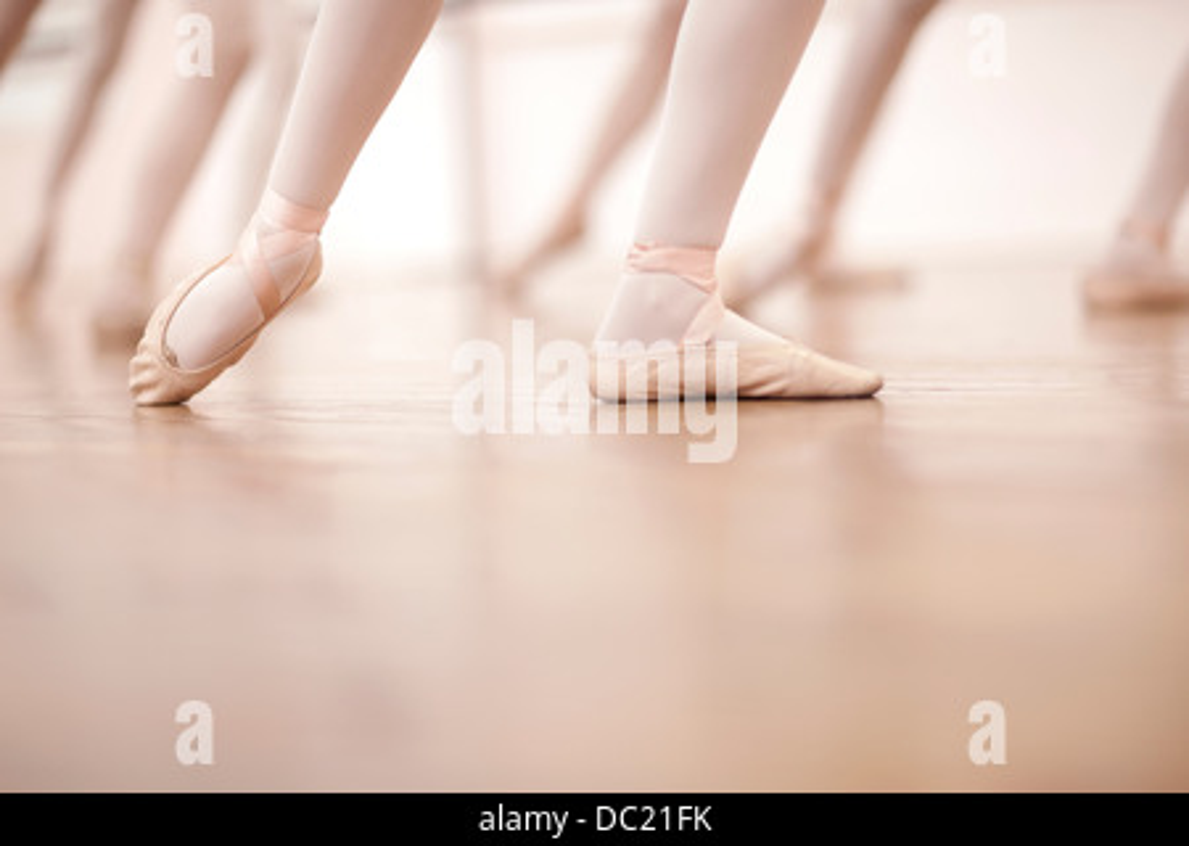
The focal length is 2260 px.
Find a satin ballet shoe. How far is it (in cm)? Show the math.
Pixel: (727, 374)
Opposite edges: (590, 371), (881, 376)
Span in the image = sqrt((881 - 590)^2 + (376 - 371)^2) = 291 px
True span ≈ 22.0 cm
Distance from the camera = focal length * true span / span in the image = 2260 * 22.0 / 291 = 170.9 cm
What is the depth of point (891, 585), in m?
1.146
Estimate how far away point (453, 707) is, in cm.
105.1
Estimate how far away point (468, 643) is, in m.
1.100
